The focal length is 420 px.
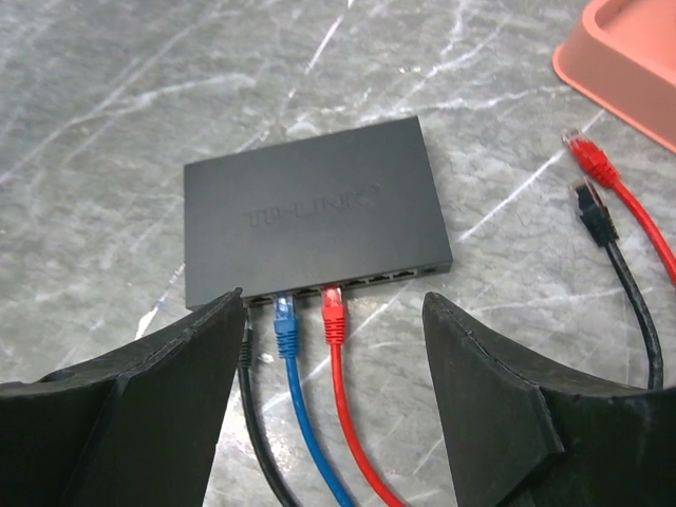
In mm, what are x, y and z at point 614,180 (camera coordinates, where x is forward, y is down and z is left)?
(253, -44, -165)

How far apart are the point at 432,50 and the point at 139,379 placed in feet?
1.022

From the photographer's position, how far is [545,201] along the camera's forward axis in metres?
0.263

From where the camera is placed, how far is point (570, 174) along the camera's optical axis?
26.6cm

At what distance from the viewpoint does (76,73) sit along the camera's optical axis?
35.7 centimetres

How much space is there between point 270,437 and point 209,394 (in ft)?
0.472

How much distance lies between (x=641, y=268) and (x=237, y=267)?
0.239 meters

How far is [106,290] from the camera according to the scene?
0.286 m

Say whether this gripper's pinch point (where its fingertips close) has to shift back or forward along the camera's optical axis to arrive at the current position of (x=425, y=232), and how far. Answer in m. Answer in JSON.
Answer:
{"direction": "forward", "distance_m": 0.092}

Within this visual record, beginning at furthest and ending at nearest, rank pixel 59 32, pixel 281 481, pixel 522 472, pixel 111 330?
pixel 59 32, pixel 111 330, pixel 281 481, pixel 522 472

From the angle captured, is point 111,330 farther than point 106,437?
Yes

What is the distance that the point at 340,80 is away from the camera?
315mm

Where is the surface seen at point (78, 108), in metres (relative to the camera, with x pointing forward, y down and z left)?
(0.344, -0.119, 0.223)

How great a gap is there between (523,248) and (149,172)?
0.886ft

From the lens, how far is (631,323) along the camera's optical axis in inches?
9.18

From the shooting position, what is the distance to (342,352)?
0.250 metres

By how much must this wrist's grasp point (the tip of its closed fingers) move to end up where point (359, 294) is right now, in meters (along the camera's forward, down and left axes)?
(0.111, 0.008, -0.014)

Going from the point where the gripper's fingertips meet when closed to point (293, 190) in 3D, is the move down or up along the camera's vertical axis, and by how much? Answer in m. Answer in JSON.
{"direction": "up", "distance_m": 0.056}

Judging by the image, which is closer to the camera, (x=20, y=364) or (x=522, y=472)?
(x=522, y=472)

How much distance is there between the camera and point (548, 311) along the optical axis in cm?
24.1

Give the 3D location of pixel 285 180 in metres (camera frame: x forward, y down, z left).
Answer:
(0.264, -0.045, 0.038)

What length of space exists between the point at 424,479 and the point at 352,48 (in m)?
0.301

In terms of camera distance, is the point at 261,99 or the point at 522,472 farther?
the point at 261,99

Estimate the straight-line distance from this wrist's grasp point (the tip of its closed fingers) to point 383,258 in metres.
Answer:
0.096

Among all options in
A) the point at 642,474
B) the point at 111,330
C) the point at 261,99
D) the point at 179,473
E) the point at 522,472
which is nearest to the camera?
the point at 642,474

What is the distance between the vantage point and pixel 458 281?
10.00 inches

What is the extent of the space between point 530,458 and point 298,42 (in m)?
0.343
